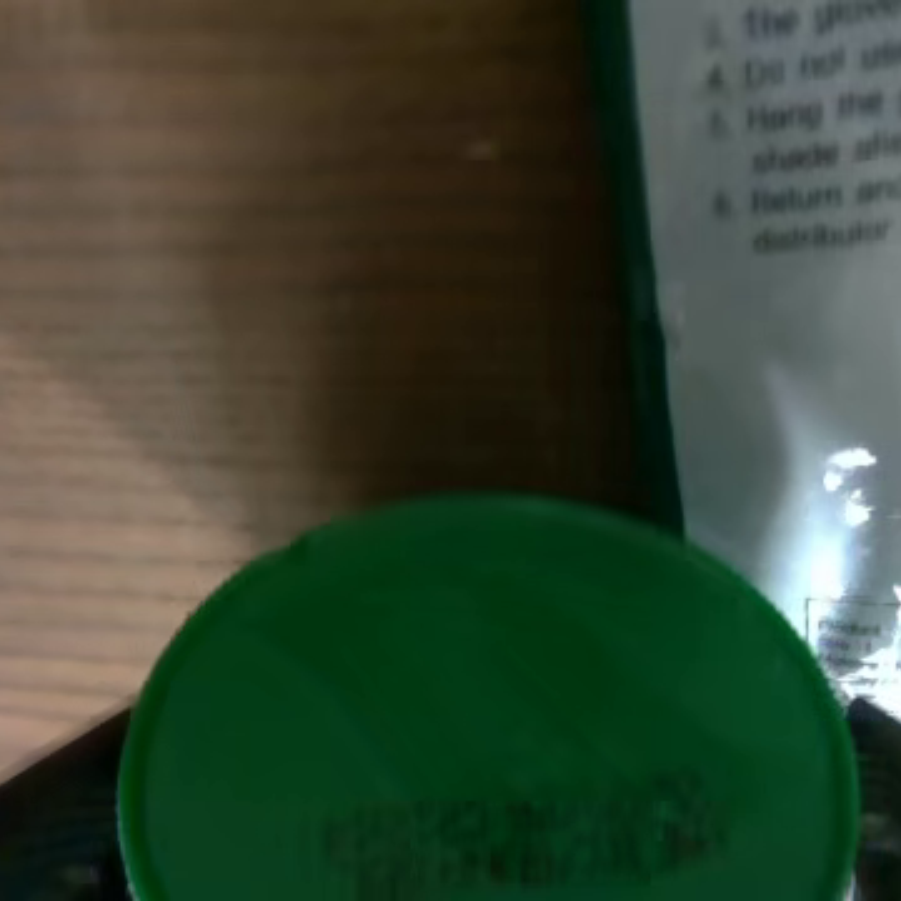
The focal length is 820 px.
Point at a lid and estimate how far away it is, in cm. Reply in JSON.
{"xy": [481, 704], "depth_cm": 7.2}
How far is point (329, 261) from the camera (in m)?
0.09
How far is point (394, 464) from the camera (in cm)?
10.3
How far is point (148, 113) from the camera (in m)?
0.08
